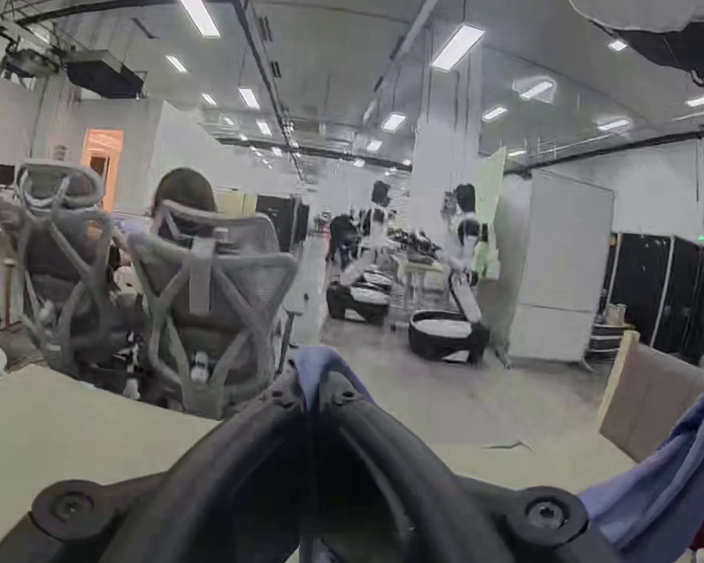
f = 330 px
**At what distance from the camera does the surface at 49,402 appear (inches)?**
The surface at 49,402 lies at roughly 24.4 inches from the camera.

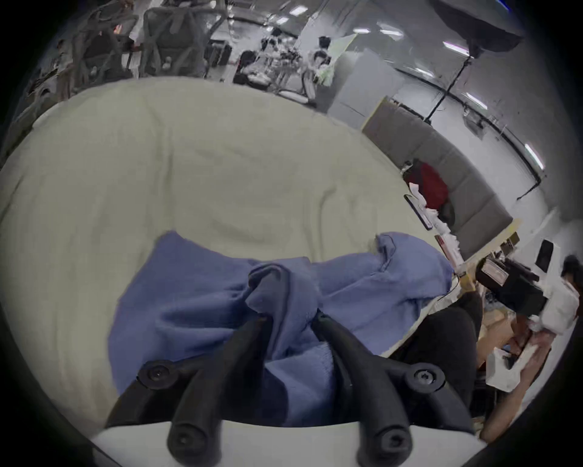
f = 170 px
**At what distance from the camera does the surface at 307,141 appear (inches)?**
The surface at 307,141 lies at roughly 16.0 inches from the camera.

